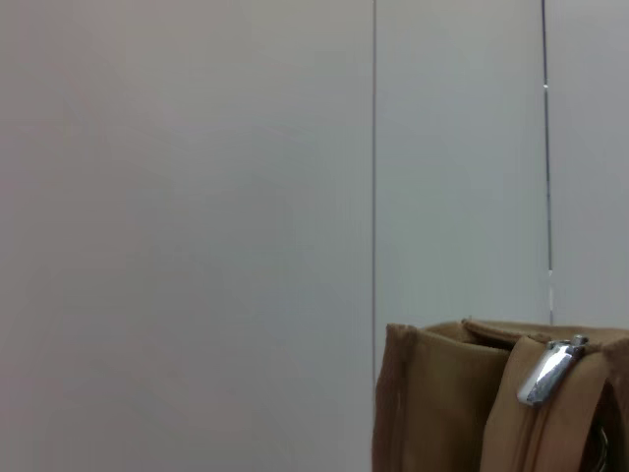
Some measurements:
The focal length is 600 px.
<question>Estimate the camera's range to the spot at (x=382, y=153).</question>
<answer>About 62.3cm.</answer>
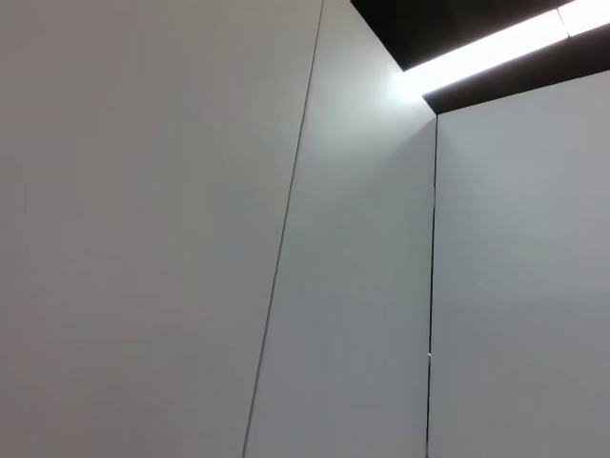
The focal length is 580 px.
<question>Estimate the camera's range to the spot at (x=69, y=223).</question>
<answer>About 45.1cm.</answer>
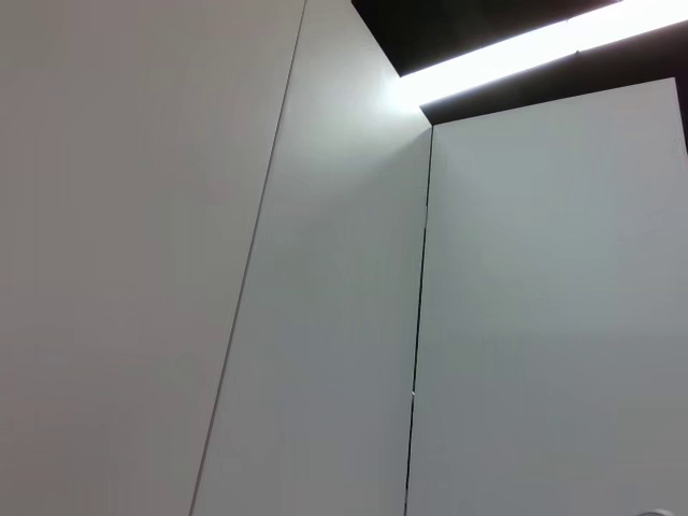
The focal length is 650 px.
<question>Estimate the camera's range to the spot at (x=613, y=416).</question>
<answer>About 80.9cm.</answer>
